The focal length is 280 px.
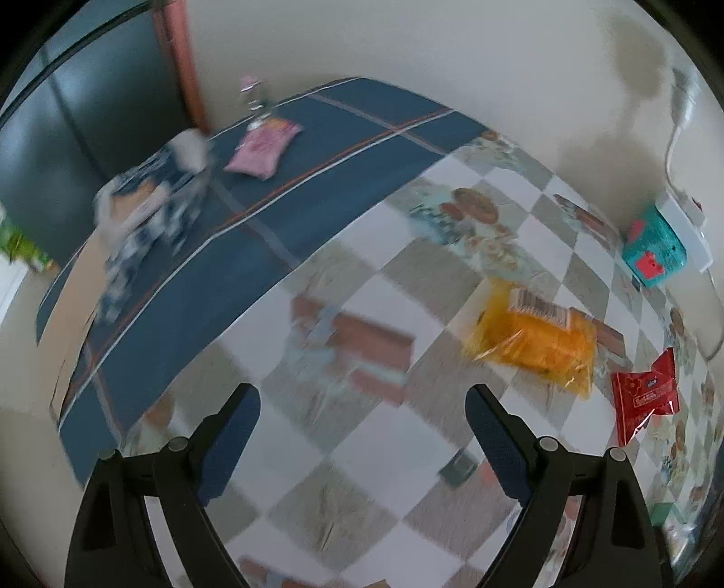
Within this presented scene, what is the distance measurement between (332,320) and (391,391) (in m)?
0.063

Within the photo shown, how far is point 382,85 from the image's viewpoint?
1.228ft

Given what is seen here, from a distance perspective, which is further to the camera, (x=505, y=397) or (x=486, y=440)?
(x=505, y=397)

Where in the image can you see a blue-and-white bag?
(150, 217)

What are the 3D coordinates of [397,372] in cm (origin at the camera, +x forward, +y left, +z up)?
(18.1, -2.5, -4.1)

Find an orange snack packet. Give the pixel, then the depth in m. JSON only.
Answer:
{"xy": [534, 342], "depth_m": 0.153}

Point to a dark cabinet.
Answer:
(68, 113)

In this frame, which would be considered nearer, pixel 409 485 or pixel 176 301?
pixel 409 485

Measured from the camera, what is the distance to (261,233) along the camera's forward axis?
22.4 cm

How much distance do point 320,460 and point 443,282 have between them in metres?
0.156

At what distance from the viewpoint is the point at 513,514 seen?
0.138m

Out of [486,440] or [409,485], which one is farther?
[409,485]

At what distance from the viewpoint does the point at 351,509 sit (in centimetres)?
14.3

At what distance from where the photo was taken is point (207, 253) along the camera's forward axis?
21.4 centimetres

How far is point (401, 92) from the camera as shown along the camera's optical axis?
0.361 meters

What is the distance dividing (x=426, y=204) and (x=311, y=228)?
4.31 inches

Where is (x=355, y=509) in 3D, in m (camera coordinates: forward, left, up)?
(0.143, 0.003, -0.125)

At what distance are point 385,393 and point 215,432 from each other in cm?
12.0

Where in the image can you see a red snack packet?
(645, 396)

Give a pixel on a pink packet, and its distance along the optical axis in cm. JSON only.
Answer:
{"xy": [265, 145], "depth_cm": 23.7}

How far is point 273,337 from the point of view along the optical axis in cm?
18.7

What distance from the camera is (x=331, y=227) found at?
0.228 metres
